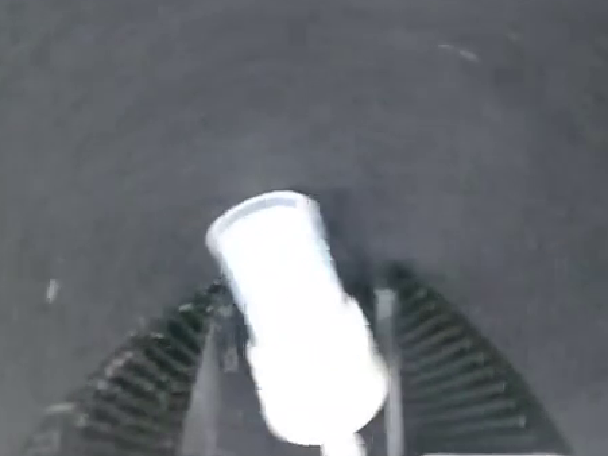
distance from camera to the spot at pixel (x=428, y=130)? Report lengths in m. Return JSON.
Answer: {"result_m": 0.105}
depth of the spot at pixel (x=527, y=362)
Report lengths in m. Return JSON.
Answer: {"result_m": 0.136}
camera to the spot at pixel (x=28, y=200) distance pls
Report lengths in m. Return JSON.
Answer: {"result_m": 0.106}
